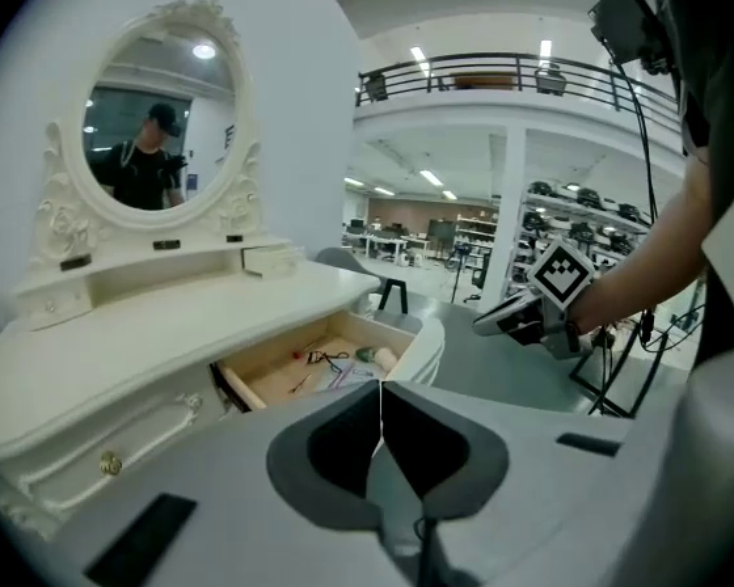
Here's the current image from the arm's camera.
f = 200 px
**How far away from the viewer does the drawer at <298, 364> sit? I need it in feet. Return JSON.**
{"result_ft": 1.3}

